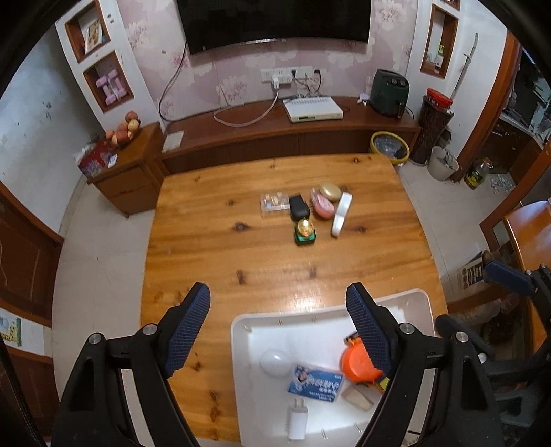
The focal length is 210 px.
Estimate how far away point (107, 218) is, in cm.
132.6
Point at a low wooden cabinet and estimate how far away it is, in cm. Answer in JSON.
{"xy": [293, 138], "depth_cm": 112.0}
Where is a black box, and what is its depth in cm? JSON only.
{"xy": [299, 207], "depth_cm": 43.0}
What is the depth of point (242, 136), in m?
1.059
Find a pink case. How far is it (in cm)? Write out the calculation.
Location: (323, 206)
Edges: (310, 197), (333, 216)
Size in pixels = √((333 − 310)² + (216 − 197)²) = 30 px
Physical size ≈ 6.4 cm
Depth = focal length × physical size ÷ size in pixels = 210 × 6.4 ÷ 30 = 44.8 cm
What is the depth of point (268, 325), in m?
0.336
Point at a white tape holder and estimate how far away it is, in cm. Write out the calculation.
Location: (341, 213)
Edges: (333, 236), (348, 192)
Size in pixels = √((348 − 333)² + (236 − 192)²) = 46 px
Physical size ≈ 9.1 cm
Depth = focal length × physical size ÷ size in pixels = 210 × 9.1 ÷ 46 = 41.5 cm
